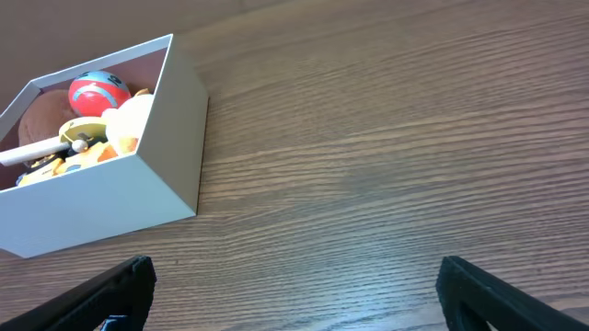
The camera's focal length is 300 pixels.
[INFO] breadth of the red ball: 5.6 centimetres
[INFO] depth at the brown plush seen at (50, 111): 31.7 centimetres
